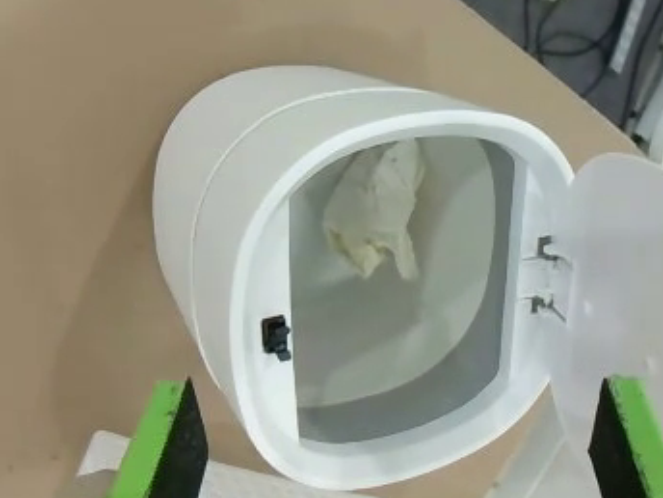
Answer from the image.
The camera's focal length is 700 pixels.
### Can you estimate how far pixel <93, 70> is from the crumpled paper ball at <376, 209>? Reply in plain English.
roughly 14.4cm

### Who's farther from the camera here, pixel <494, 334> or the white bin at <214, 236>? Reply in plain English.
Pixel <494, 334>.

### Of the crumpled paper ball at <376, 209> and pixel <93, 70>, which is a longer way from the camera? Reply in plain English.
It would be the crumpled paper ball at <376, 209>.

